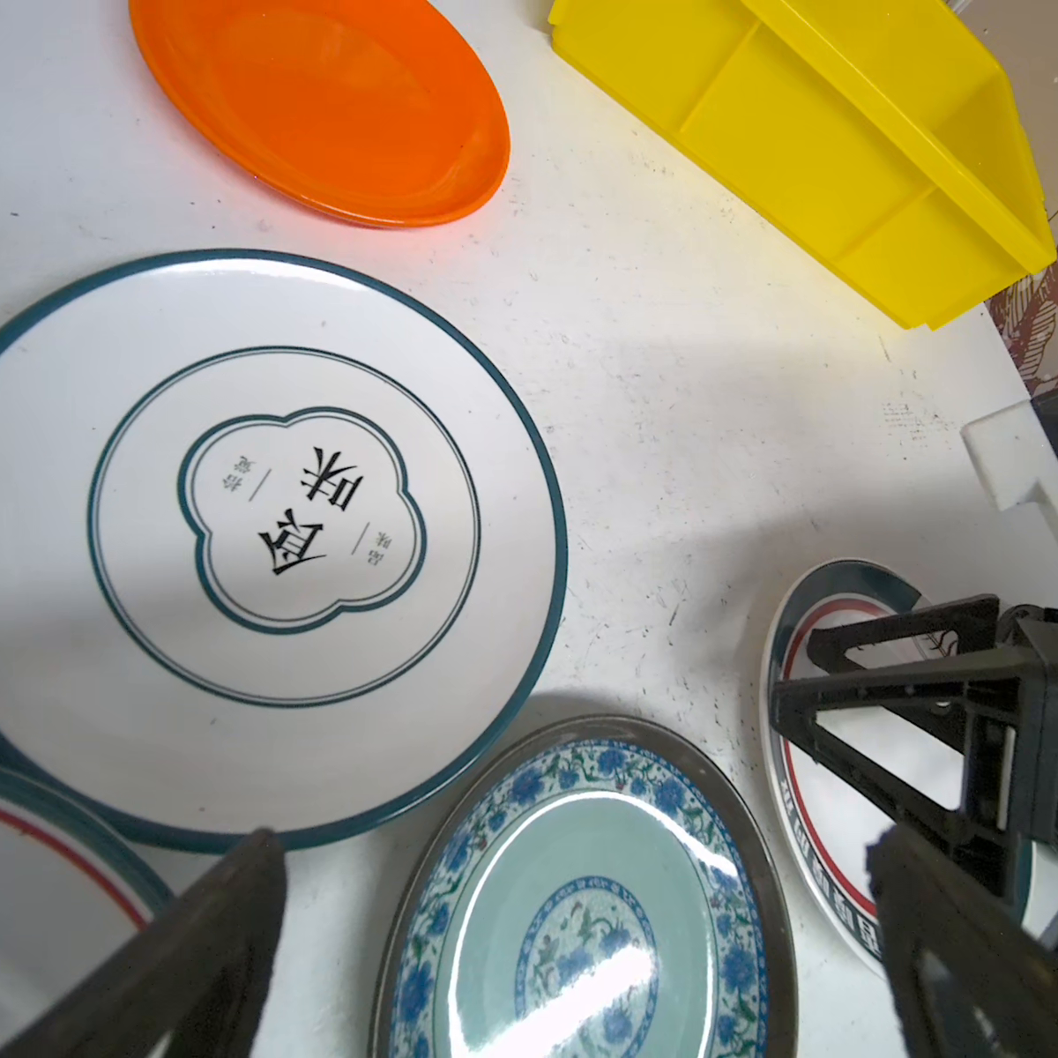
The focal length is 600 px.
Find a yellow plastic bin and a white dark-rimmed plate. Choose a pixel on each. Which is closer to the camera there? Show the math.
Yellow plastic bin: at (840, 108), depth ~ 34.8 cm
White dark-rimmed plate: at (235, 538), depth ~ 18.5 cm
Depths: 18.5 < 34.8
Closer: white dark-rimmed plate
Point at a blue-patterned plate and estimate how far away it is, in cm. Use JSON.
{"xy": [593, 931], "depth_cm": 20.0}
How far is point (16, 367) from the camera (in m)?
0.163
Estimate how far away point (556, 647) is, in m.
0.233
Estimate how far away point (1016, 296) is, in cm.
61.5
